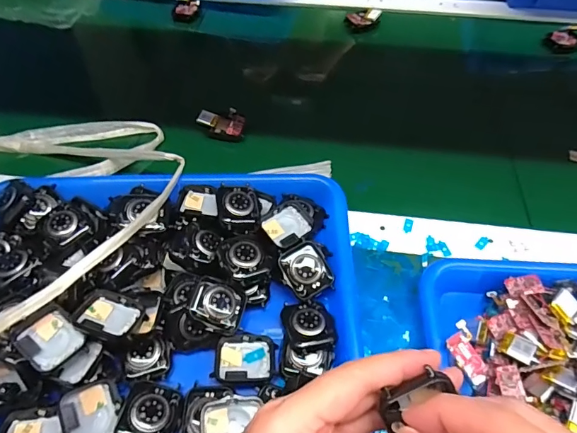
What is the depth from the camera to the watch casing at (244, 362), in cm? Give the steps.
Opposite edges: (214, 359), (275, 359)
True size parallel to the image plane: about 4.5 cm
Size in pixels = 275 - 214 = 61 px
Focal length: about 420 px
Depth = focal length * true size / size in pixels = 420 * 4.5 / 61 = 31.0 cm
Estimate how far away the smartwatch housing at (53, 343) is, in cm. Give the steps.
Opposite edges: (19, 353), (66, 313)
True size parallel to the image plane: about 4.4 cm
Size in pixels = sqrt((66 - 19)^2 + (353 - 313)^2) = 62 px
Depth = focal length * true size / size in pixels = 420 * 4.4 / 62 = 29.8 cm
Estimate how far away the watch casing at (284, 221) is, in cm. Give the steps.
Opposite edges: (268, 237), (306, 208)
True size parallel to the image plane: about 4.1 cm
Size in pixels = sqrt((306 - 268)^2 + (237 - 208)^2) = 48 px
Depth = focal length * true size / size in pixels = 420 * 4.1 / 48 = 35.9 cm
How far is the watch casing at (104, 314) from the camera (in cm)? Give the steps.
Opposite edges: (84, 300), (136, 326)
True size parallel to the image plane: about 4.3 cm
Size in pixels = sqrt((136 - 84)^2 + (326 - 300)^2) = 58 px
Depth = focal length * true size / size in pixels = 420 * 4.3 / 58 = 31.1 cm
